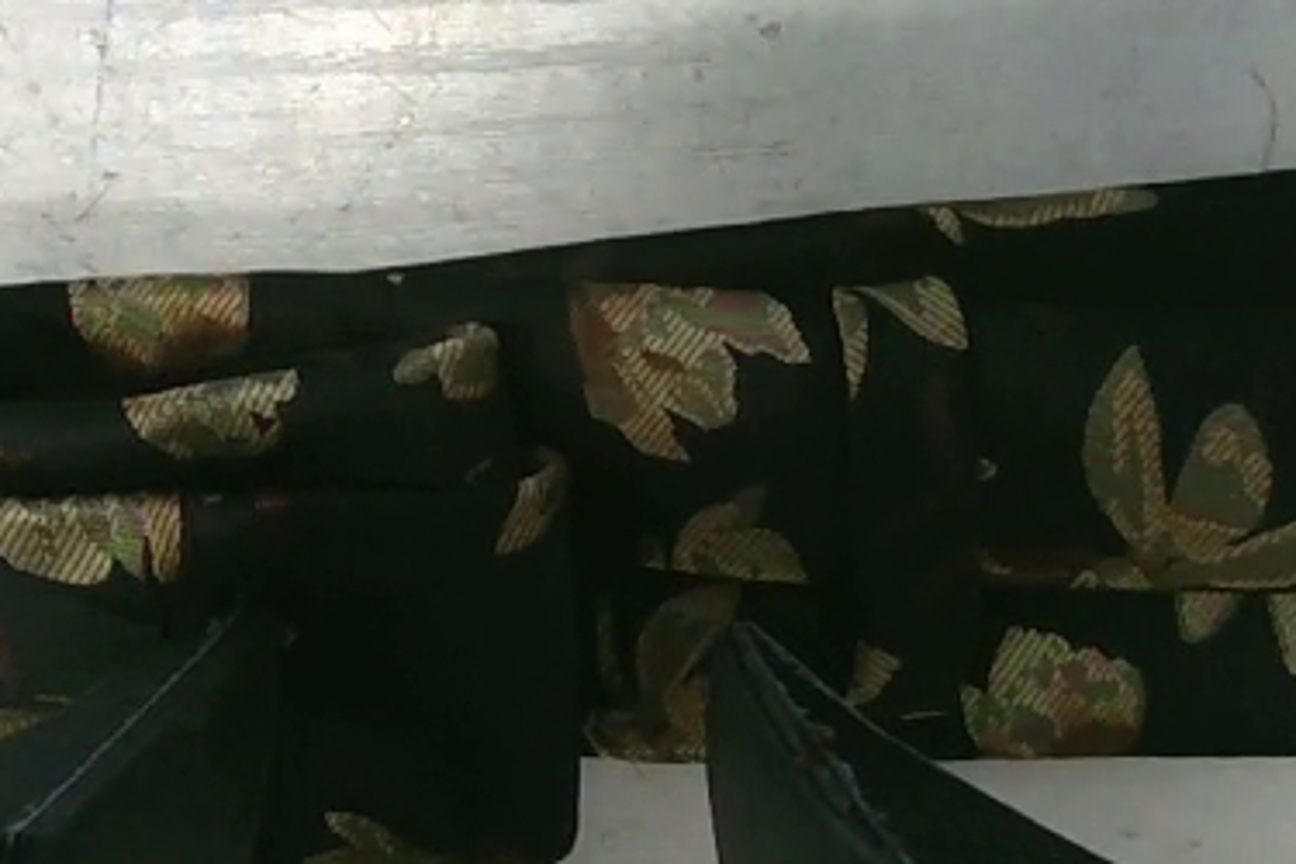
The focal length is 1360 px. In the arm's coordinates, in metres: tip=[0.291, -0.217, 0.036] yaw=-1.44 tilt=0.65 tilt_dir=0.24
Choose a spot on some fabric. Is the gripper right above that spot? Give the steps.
Fabric: pixel (1218, 464)
Spot straight below the gripper: (486, 645)
Error right in the image ≈ 0.077 m
Error up in the image ≈ 0.021 m
Image right, in the arm's axes = (cos(yaw), sin(yaw)) = (cos(-1.44), sin(-1.44)) = (0.130, -0.991)
Image up, in the arm's axes = (-sin(yaw), cos(yaw)) = (0.991, 0.130)
Move = error right × image right + error up × image up = 0.077 × (0.130, -0.991) + 0.021 × (0.991, 0.130) = (0.031, -0.074) m
New position = tip + move = (0.291, -0.217) + (0.031, -0.074) = (0.322, -0.291) m
Distance to move = √(0.031² + (-0.074)²) = 0.080 m
Lined up (within 0.02 m)? 0.080 ≥ 0.02, so no
